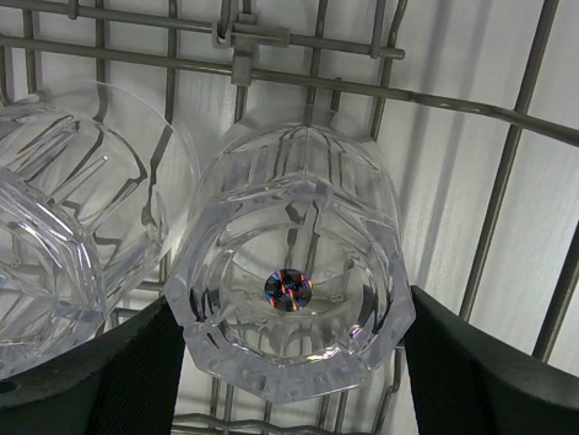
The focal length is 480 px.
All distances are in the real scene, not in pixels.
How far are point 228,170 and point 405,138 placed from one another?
95 mm

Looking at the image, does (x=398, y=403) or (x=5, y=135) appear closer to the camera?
(x=398, y=403)

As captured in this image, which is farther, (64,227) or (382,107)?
(382,107)

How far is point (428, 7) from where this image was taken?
7.43 inches

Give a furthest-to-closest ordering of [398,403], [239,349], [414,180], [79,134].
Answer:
[414,180], [79,134], [239,349], [398,403]

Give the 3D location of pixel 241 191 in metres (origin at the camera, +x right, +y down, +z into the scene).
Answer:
(-0.012, -0.007, 0.122)

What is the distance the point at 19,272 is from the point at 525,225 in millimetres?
199

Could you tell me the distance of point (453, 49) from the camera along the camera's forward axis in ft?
0.634

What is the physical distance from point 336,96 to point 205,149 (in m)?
0.060

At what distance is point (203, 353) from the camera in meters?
0.097

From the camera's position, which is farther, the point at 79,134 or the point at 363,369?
the point at 79,134

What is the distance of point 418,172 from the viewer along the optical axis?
0.209m

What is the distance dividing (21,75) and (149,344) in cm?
15.5

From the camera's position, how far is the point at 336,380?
4.82 inches

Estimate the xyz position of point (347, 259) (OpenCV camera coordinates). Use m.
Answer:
(0.015, 0.011, 0.122)

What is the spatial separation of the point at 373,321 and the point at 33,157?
0.101 m

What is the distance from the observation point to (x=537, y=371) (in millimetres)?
79

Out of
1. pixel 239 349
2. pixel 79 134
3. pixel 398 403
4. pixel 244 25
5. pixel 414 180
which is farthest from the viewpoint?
pixel 414 180

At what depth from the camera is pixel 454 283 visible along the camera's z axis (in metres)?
0.225

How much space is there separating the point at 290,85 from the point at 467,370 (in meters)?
0.145

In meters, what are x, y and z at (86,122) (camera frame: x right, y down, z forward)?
(-0.068, -0.032, 0.162)

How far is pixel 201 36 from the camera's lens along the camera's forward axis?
0.195 m

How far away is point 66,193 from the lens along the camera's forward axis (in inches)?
5.19
